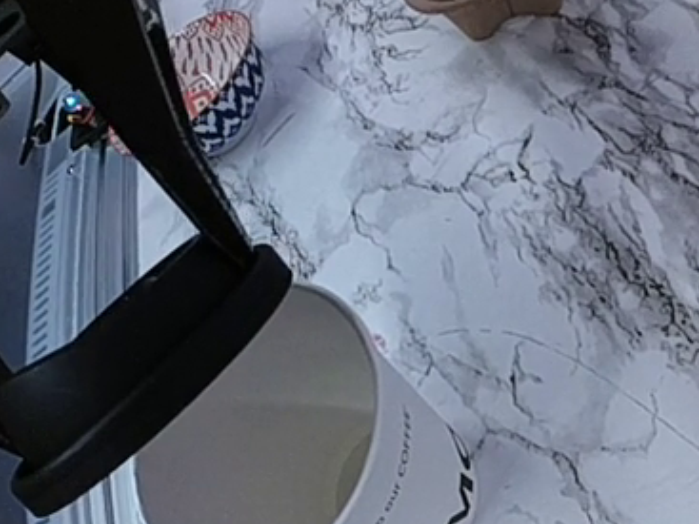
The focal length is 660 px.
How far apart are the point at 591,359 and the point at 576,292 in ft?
0.102

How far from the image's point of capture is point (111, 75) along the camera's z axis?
0.117 meters

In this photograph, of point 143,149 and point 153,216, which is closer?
point 143,149

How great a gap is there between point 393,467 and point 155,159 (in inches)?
3.64

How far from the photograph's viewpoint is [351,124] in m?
0.381

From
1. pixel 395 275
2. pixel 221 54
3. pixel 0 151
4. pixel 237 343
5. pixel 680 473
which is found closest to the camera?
pixel 237 343

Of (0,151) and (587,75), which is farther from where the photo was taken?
(0,151)

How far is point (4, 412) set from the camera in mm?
127

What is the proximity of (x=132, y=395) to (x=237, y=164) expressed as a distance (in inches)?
12.48

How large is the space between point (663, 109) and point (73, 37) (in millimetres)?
263

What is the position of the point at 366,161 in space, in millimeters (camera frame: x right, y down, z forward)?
(9, -55, 359)

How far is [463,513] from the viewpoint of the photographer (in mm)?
222

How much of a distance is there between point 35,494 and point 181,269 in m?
0.056

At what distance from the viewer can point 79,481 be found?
0.113 meters

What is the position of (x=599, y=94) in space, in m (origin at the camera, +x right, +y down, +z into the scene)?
(0.122, -0.086, 0.304)

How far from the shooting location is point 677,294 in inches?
9.40

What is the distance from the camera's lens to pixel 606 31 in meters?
0.322

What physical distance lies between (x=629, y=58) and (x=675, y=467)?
207 millimetres

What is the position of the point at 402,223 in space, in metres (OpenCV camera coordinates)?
(0.026, -0.019, 0.325)

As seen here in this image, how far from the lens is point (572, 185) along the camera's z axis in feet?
0.941

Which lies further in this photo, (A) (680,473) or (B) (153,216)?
(B) (153,216)

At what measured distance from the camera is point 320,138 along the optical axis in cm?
38.8

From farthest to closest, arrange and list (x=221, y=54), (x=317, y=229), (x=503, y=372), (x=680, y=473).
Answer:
(x=221, y=54) → (x=317, y=229) → (x=503, y=372) → (x=680, y=473)
